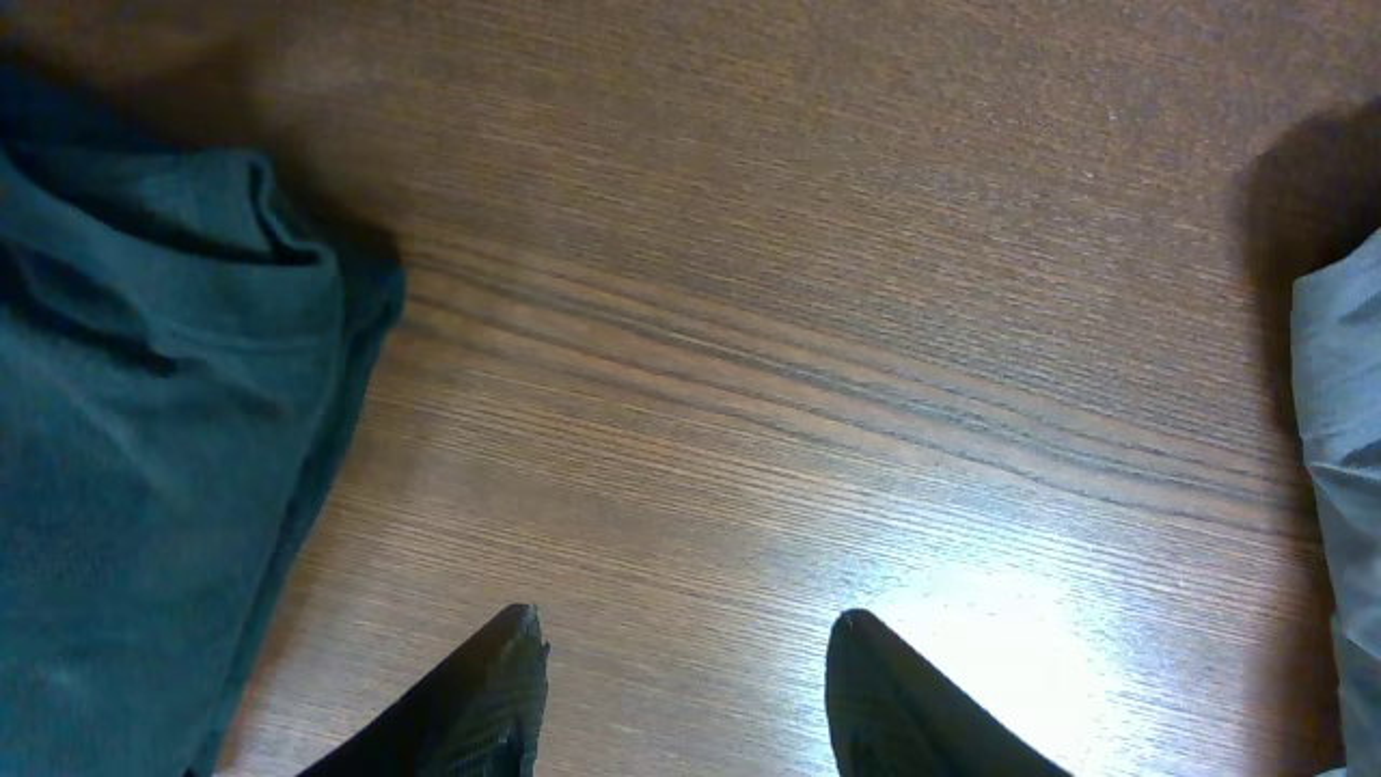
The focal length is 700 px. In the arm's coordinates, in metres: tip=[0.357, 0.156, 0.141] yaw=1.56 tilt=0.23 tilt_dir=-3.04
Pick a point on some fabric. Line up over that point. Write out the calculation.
Fabric: at (195, 316)
Going straight down, the gripper lands at: (697, 402)
Gap right in the picture: about -0.154 m
Gap up in the picture: about 0.030 m
Picture right, in the arm's axes = (cos(yaw), sin(yaw)) = (cos(1.56), sin(1.56)) = (0.011, 1.000)
Picture up, in the arm's axes = (-sin(yaw), cos(yaw)) = (-1.000, 0.011)
Move = gap right * picture right + gap up * picture up = -0.154 * (0.011, 1.000) + 0.030 * (-1.000, 0.011) = (-0.032, -0.154) m
Goal = tip + move = (0.357, 0.156) + (-0.032, -0.154) = (0.325, 0.002) m
Distance to move = sqrt((-0.032)^2 + (-0.154)^2) = 0.157 m
Lined up before moving (within 0.02 m)? 0.157 >= 0.02, so no
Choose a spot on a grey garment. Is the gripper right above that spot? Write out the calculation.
Grey garment: at (1334, 320)
Going straight down, the gripper lands at: (697, 402)
Gap right in the picture: about 0.186 m
Gap up in the picture: about 0.033 m
Picture right, in the arm's axes = (cos(yaw), sin(yaw)) = (cos(1.56), sin(1.56)) = (0.011, 1.000)
Picture up, in the arm's axes = (-sin(yaw), cos(yaw)) = (-1.000, 0.011)
Move = gap right * picture right + gap up * picture up = 0.186 * (0.011, 1.000) + 0.033 * (-1.000, 0.011) = (-0.031, 0.186) m
Goal = tip + move = (0.357, 0.156) + (-0.031, 0.186) = (0.326, 0.342) m
Distance to move = sqrt((-0.031)^2 + 0.186^2) = 0.189 m
Lined up (within 0.02 m)? 0.189 >= 0.02, so no
